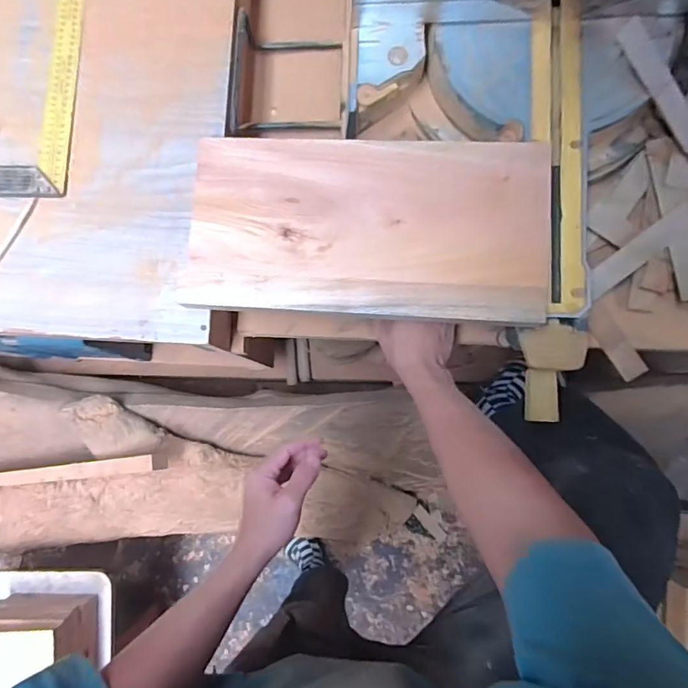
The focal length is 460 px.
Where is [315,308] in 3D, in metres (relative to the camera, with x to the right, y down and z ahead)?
(-0.038, -0.042, 0.545)

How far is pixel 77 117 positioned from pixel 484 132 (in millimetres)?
551

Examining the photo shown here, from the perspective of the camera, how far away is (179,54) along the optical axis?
2.029 ft

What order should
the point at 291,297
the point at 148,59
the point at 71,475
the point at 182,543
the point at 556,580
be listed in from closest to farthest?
the point at 556,580 → the point at 291,297 → the point at 148,59 → the point at 71,475 → the point at 182,543

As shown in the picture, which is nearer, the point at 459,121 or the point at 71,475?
the point at 459,121

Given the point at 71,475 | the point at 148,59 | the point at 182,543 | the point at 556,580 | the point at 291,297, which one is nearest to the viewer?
the point at 556,580

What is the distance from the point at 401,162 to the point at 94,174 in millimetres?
407

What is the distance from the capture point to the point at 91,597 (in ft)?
3.095

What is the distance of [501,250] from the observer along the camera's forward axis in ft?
1.797

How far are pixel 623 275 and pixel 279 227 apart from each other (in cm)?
46.9

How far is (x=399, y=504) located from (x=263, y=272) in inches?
39.96

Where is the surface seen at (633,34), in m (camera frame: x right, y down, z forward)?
(0.343, -0.372, 0.606)

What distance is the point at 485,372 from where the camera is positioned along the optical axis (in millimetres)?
1244

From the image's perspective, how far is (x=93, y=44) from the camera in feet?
2.018

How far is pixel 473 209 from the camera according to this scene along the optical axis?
553 mm

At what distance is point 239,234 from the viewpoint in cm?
55.1

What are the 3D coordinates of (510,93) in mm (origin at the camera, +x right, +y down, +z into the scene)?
(204, -315, 614)

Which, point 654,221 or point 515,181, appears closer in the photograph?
point 515,181

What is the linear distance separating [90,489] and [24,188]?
0.773m

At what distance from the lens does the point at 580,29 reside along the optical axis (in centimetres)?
62.5

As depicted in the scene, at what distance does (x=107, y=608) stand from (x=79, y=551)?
0.565m

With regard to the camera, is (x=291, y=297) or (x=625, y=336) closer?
(x=291, y=297)

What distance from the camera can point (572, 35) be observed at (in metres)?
0.628
